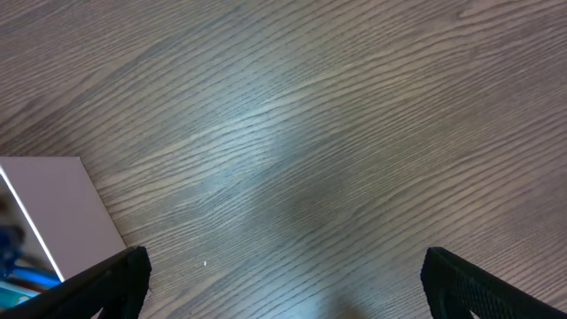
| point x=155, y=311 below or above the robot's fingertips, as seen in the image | below |
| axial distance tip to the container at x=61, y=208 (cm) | 15.4 |
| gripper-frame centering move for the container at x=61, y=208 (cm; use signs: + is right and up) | [-21.1, -8.6] |
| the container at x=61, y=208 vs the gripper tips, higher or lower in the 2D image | higher |
